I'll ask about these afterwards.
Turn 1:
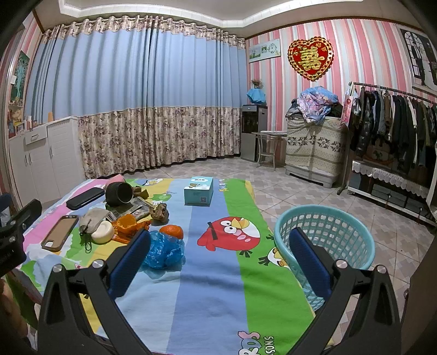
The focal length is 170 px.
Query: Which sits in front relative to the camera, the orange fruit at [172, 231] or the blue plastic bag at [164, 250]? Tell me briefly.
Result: The blue plastic bag is in front.
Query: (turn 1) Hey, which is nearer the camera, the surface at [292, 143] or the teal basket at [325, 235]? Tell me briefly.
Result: The teal basket at [325, 235] is the nearer one.
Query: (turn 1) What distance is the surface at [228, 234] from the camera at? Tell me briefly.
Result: Approximately 34 cm.
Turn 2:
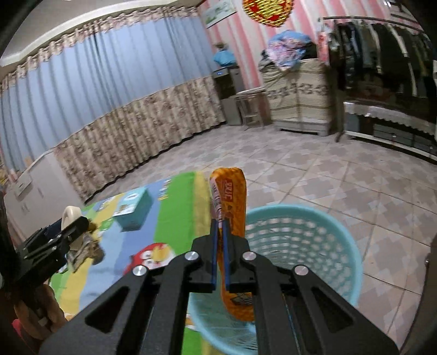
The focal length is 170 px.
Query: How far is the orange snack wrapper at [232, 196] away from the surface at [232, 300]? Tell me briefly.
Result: Around 9 cm.
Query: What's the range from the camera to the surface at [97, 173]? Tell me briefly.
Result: The camera is 197 cm from the surface at [97, 173].
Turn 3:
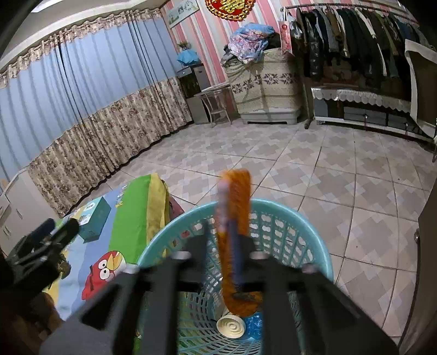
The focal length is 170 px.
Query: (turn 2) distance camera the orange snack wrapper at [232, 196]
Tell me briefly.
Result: Looks like 13 cm.
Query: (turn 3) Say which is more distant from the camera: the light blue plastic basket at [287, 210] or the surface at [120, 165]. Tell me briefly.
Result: The surface at [120, 165] is more distant.
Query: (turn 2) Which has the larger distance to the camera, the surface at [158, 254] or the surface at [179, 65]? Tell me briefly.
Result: The surface at [179, 65] is deeper.
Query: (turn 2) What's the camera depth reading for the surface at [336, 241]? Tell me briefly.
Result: Its depth is about 20 cm.
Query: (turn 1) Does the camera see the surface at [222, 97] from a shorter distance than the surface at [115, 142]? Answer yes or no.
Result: No.
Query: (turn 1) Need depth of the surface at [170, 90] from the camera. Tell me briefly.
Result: Approximately 228 cm.
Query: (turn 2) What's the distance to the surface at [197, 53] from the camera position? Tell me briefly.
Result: 233 cm from the camera.
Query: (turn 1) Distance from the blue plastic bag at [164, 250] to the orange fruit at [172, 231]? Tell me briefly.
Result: It's about 6 cm.
